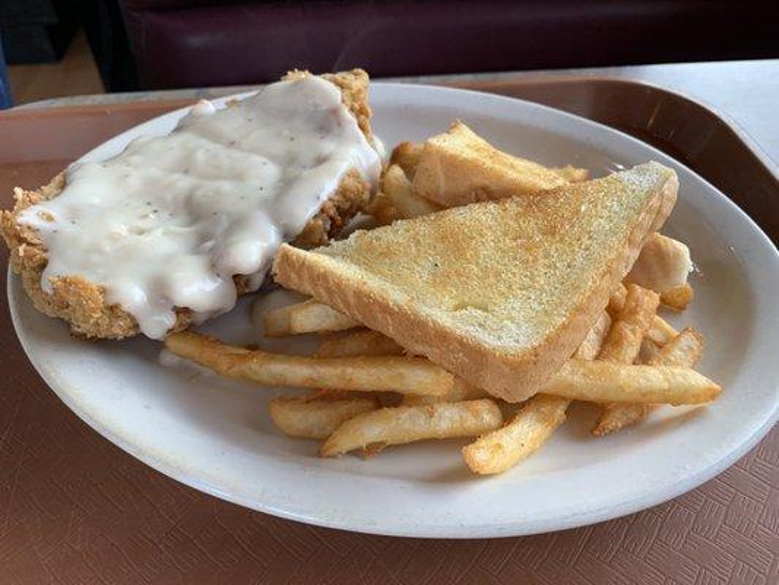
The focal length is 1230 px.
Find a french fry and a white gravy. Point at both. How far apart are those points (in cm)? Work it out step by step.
French fry: pixel (314, 369), depth ~ 40.6 cm
White gravy: pixel (202, 202), depth ~ 45.1 cm
Difference in the image plane ~ 7.3 cm
Depth difference = 45.1 - 40.6 = 4.5 cm
Total distance = sqrt(difference in the image plane**2 + depth difference**2) = sqrt(7.3**2 + 4.5**2) = 8.6 cm
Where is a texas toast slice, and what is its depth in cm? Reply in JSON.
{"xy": [493, 277], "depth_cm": 42.2}
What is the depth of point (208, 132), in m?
0.489
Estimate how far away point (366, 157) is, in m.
0.488
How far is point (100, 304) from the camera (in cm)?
41.6
